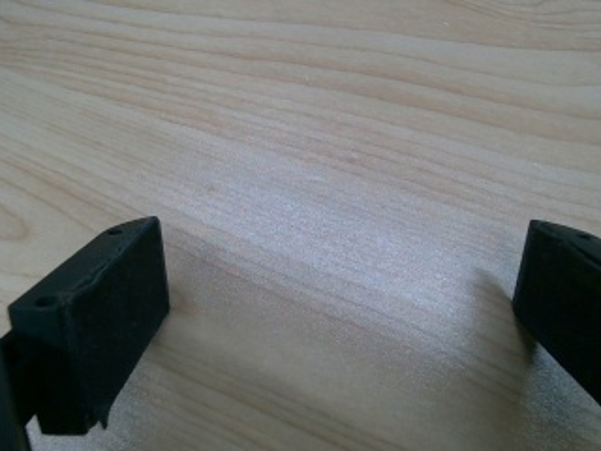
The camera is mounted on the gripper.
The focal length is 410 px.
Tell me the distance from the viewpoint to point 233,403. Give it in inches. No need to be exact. 4 in
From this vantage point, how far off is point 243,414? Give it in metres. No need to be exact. 0.09 m
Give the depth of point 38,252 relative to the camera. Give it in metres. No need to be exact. 0.11 m
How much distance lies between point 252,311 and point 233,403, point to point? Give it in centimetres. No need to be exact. 2 cm
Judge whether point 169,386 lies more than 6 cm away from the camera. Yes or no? yes
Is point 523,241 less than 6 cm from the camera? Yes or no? no
